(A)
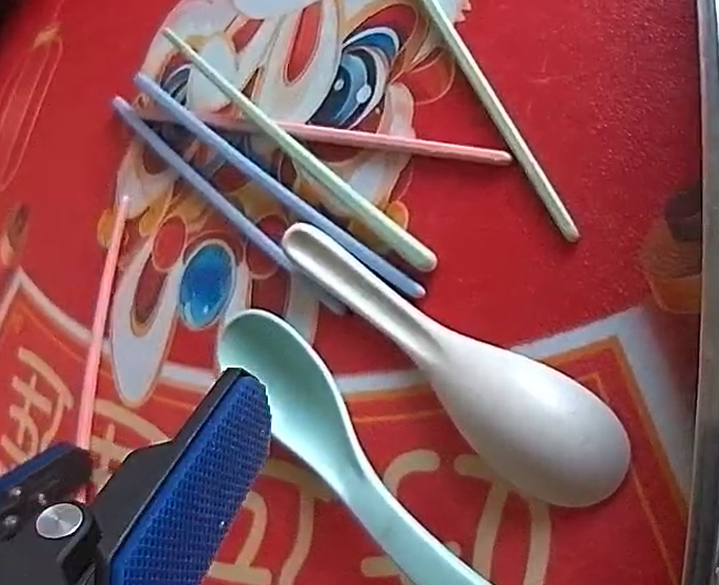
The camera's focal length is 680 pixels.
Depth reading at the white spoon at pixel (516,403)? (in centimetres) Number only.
19.5
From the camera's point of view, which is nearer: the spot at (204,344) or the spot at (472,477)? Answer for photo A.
spot at (472,477)
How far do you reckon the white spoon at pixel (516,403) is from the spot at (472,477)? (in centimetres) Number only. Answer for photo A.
3.4
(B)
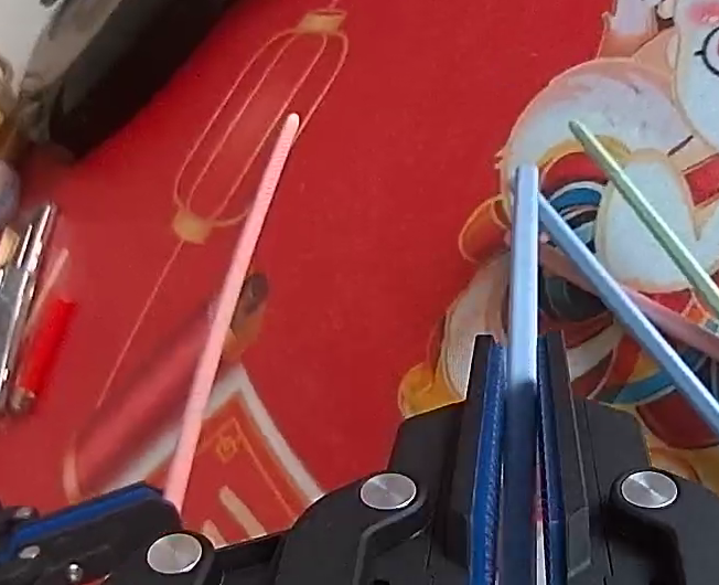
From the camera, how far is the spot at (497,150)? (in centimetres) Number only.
26.5
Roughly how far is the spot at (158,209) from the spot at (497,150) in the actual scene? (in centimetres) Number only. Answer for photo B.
22.6
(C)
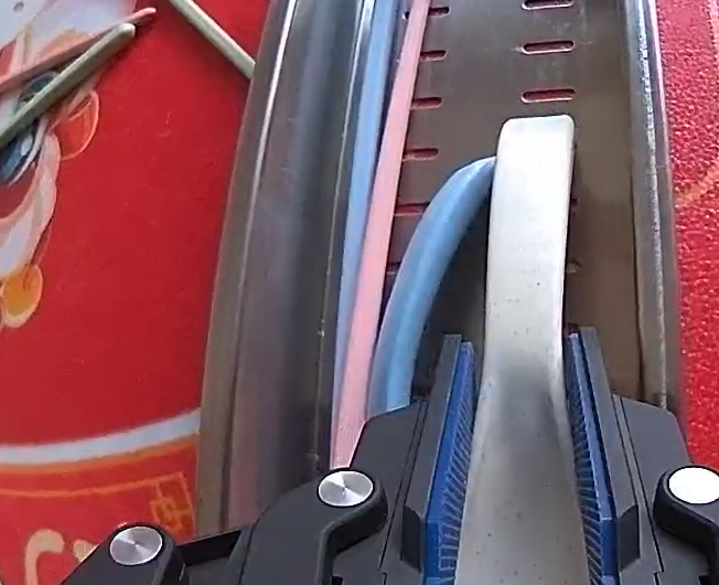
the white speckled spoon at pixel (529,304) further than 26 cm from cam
No
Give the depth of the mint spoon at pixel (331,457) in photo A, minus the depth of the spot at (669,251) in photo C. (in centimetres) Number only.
11.6
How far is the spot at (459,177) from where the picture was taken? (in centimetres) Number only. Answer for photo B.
27.1
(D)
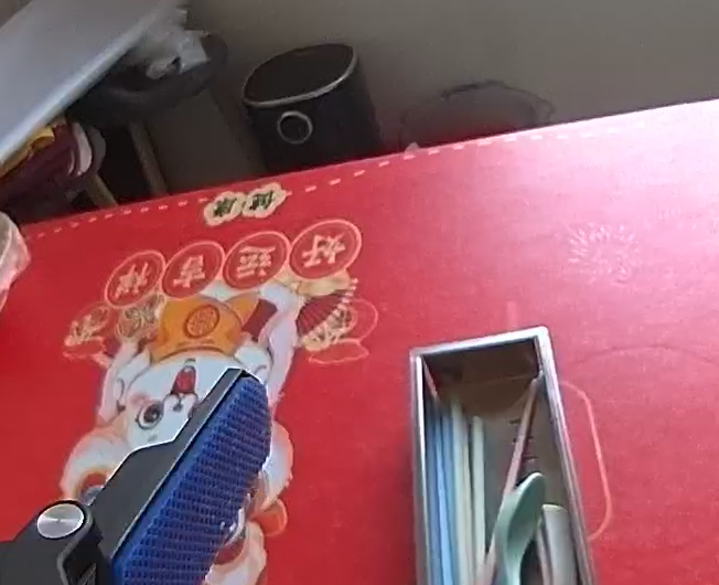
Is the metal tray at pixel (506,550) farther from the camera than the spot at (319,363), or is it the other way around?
spot at (319,363)
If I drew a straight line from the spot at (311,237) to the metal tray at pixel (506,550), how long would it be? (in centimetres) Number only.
38.9
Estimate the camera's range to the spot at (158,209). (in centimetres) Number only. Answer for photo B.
40.2
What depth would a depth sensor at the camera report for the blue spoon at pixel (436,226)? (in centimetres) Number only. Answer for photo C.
15.9
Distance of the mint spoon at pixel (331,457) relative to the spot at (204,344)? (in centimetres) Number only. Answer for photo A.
9.1
